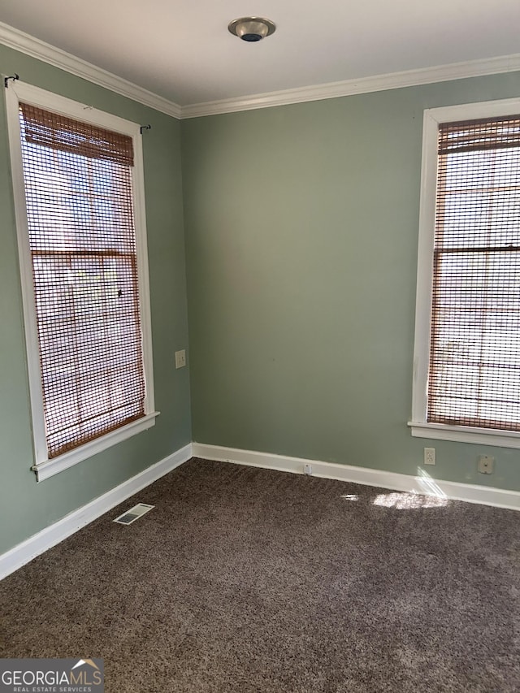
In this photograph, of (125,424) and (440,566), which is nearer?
(440,566)

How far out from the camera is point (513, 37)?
2381 millimetres

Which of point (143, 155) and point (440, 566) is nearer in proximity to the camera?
point (440, 566)

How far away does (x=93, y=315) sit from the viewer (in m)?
2.82

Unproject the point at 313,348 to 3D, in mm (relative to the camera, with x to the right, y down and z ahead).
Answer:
(354, 11, 3326)

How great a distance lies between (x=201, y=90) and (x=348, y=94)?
89 cm

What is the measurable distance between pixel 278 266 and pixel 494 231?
1.31 meters

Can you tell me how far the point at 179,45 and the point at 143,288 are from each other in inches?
54.5

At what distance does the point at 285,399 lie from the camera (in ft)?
11.4

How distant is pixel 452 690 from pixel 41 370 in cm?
219

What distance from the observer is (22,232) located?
236 cm

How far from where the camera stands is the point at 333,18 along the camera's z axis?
2.16 metres

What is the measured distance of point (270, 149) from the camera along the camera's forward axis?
3248 millimetres

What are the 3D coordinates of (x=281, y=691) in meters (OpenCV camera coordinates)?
(0.07, 1.18, 1.71)

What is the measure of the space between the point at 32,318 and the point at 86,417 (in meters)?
0.68

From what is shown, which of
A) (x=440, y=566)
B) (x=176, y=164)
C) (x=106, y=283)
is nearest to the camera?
(x=440, y=566)

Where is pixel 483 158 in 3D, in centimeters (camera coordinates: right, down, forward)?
(122, -103, 275)

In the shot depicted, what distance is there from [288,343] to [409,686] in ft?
6.82

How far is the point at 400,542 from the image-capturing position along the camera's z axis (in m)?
2.60

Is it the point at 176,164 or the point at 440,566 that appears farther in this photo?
the point at 176,164

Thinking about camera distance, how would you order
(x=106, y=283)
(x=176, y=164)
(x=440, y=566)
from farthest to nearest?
(x=176, y=164) > (x=106, y=283) > (x=440, y=566)

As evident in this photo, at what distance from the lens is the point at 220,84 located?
9.82 feet

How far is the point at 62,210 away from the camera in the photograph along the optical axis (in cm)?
258
